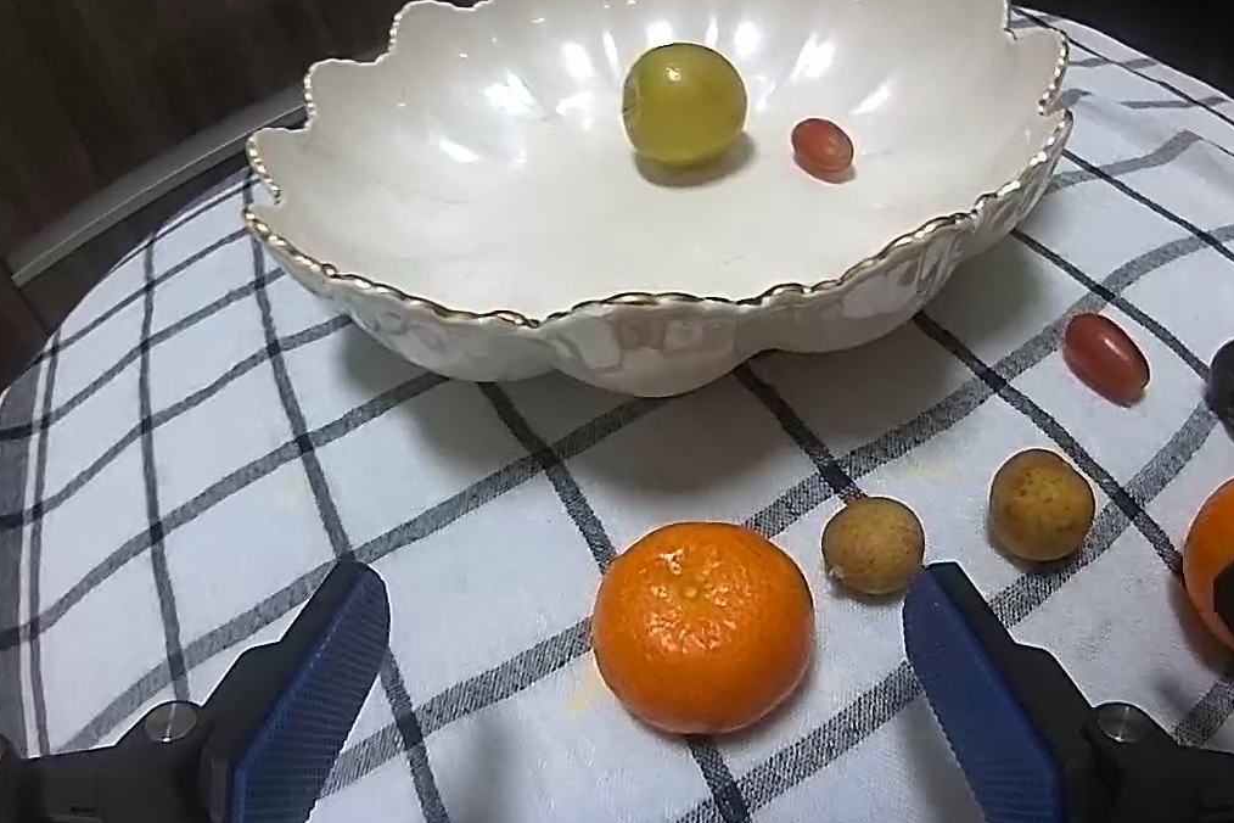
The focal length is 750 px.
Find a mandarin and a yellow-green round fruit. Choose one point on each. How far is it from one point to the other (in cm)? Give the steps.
Mandarin: at (704, 615), depth ≈ 13.1 cm
Yellow-green round fruit: at (684, 99), depth ≈ 25.0 cm
Difference across the image ≈ 14.0 cm
Depth difference = 25.0 − 13.1 = 11.9 cm
Straight-line distance = √(difference across the image² + depth difference²) = √(14.0² + 11.9²) = 18.4 cm
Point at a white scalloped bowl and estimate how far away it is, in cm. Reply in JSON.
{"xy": [460, 191], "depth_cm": 29.2}
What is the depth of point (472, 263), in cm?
26.0
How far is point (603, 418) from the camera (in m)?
0.211
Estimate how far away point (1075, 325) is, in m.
0.191
